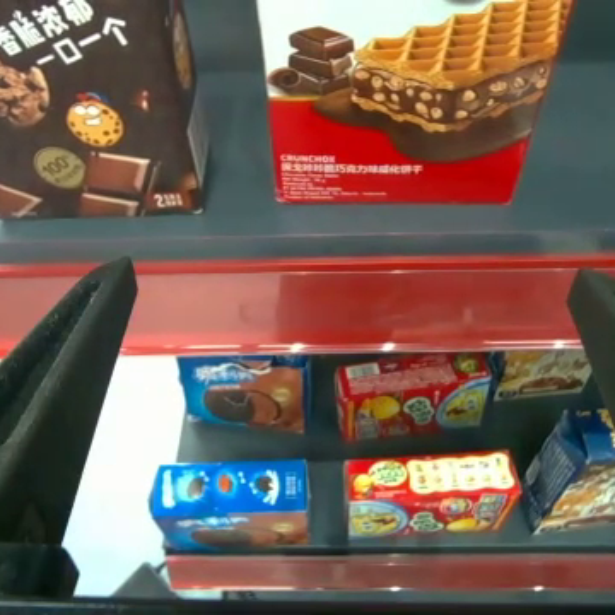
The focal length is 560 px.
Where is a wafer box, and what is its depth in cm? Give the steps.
Pixel: (407, 82)
Edges: (270, 101), (542, 101)
Size in pixels = 542 - 270 = 272 px
Physical size ≈ 8.9 cm
Depth = focal length * physical size / size in pixels = 560 * 8.9 / 272 = 18.3 cm
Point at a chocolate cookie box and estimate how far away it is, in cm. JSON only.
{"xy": [55, 79], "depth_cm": 17.4}
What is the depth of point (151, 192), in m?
0.212
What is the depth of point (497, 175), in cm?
20.6
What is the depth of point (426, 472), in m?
0.458
